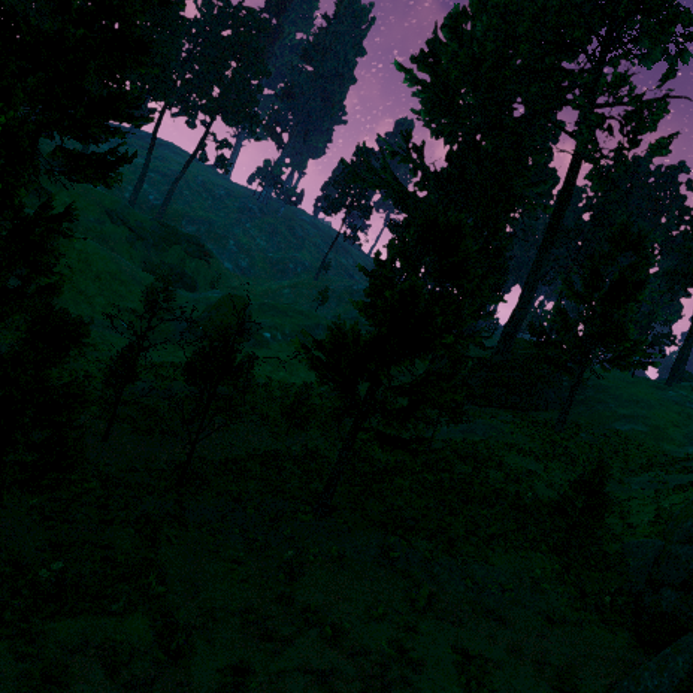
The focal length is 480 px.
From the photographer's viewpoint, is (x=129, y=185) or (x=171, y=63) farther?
(x=129, y=185)

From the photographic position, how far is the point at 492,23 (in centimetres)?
4101

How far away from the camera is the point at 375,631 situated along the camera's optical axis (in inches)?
461

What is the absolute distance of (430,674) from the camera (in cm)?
1056

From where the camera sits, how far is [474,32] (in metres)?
50.6

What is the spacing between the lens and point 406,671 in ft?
34.8

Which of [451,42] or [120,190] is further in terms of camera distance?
[120,190]

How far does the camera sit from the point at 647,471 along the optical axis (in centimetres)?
2887

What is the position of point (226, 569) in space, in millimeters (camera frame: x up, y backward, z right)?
(-6275, -14104, -3294)

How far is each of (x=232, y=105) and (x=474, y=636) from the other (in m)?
76.0

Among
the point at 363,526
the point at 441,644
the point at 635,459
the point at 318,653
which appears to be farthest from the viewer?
the point at 635,459

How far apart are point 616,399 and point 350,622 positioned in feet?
128

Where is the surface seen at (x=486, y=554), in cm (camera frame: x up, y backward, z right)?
(-694, -1573, 473)

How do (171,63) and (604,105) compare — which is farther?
(171,63)

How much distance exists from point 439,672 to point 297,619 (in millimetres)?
3558

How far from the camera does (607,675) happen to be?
11782mm

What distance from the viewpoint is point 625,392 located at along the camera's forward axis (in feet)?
143

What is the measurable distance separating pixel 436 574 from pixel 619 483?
18.2 meters

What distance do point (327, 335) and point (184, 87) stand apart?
237 ft

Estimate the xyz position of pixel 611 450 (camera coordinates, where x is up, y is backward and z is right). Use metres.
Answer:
(-7.16, -31.42, 18.40)

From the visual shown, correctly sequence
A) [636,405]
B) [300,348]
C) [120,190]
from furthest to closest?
[120,190] > [636,405] > [300,348]

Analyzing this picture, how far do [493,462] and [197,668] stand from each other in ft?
62.0

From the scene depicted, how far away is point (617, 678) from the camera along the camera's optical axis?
11709 mm
